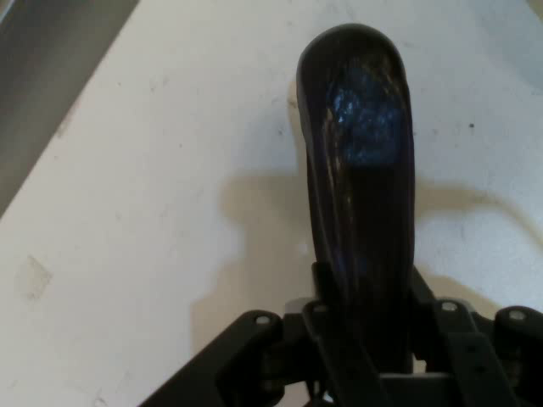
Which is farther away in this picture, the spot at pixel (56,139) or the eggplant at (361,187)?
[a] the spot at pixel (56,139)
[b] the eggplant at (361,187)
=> a
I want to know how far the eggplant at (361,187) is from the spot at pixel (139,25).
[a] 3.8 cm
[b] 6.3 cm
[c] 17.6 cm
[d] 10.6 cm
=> c
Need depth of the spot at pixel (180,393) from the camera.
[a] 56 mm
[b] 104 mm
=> b
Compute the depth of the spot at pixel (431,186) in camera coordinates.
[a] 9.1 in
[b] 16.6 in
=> a
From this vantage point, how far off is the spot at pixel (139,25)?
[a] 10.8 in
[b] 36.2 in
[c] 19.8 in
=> a
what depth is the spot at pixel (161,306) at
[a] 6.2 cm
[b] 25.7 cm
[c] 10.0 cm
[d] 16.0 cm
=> b
